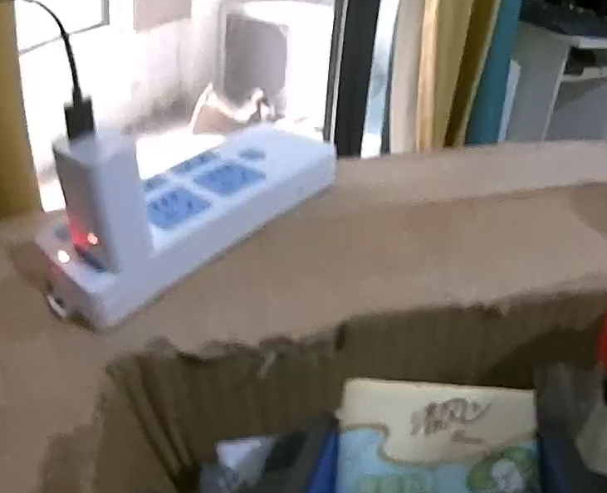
which one closer to camera, the spot at pixel (325, 486) or the spot at pixel (85, 135)?
the spot at pixel (325, 486)

What's the range from the camera to the spot at pixel (327, 170)?
335 mm

distance camera the spot at pixel (54, 115)
1942 mm

Please identify which of the spot at pixel (518, 148) and the spot at pixel (387, 46) is nearest the camera.
the spot at pixel (518, 148)

How far would I have to move to get from the spot at pixel (327, 170) to the spot at pixel (325, 486) in a straight line?
259 mm

Not the pixel distance, the real one: how far is the spot at pixel (387, 46) from the spot at pixel (191, 31)?
1397 mm

What's the camera's distance to the spot at pixel (191, 31)?
2229 mm

Distance between the spot at pixel (54, 115) and the spot at pixel (518, 148) please
2049 mm

